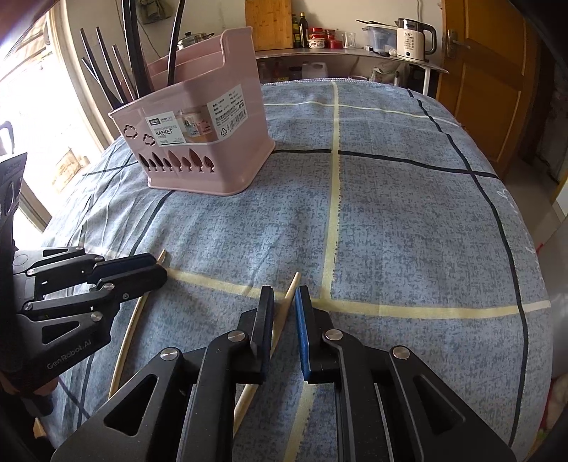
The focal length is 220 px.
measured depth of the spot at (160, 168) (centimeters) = 20.1
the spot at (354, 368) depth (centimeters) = 6.1
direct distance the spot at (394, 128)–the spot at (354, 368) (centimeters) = 27.7
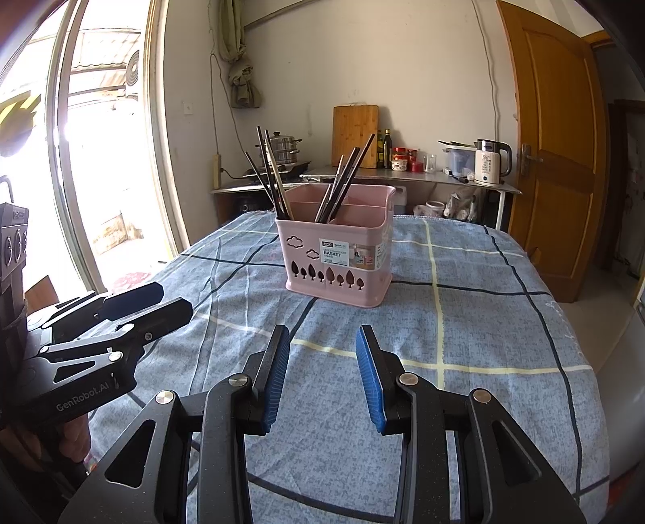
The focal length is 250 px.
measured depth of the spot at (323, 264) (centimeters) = 32.5
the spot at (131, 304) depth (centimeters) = 15.0
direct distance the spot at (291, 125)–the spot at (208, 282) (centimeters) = 160.3
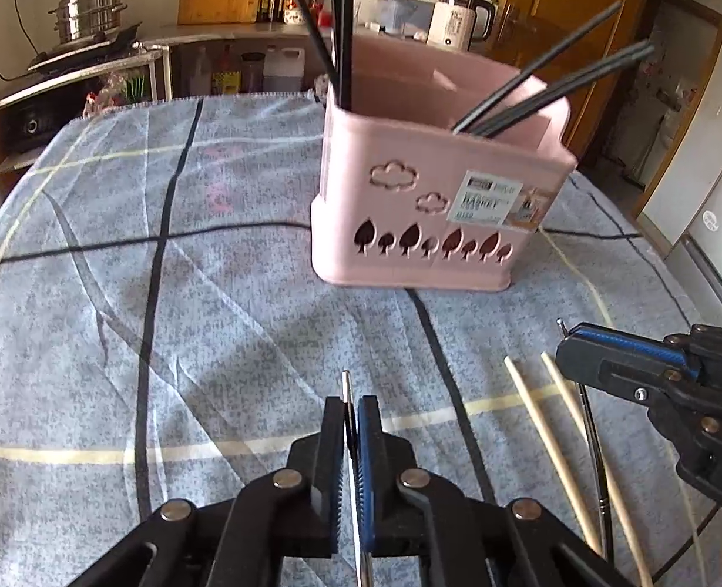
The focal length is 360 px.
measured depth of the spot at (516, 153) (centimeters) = 17.1
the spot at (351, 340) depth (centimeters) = 19.8
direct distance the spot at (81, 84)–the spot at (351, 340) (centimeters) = 132.6
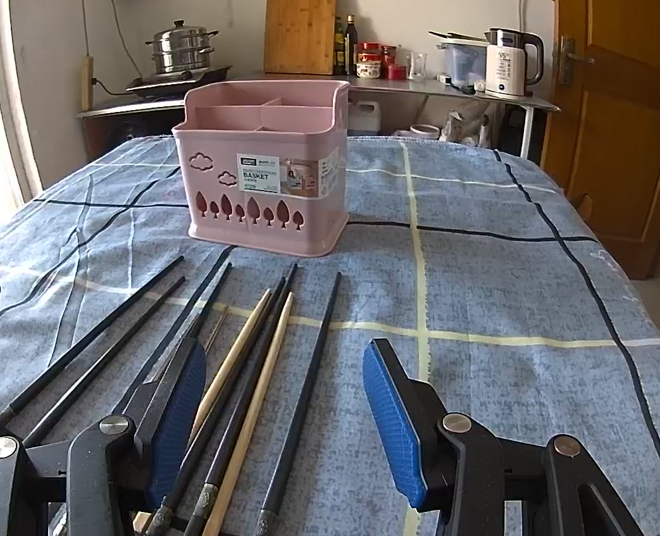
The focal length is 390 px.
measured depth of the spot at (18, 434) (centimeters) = 16.3
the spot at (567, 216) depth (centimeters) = 40.3
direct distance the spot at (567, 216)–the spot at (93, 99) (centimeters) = 170.1
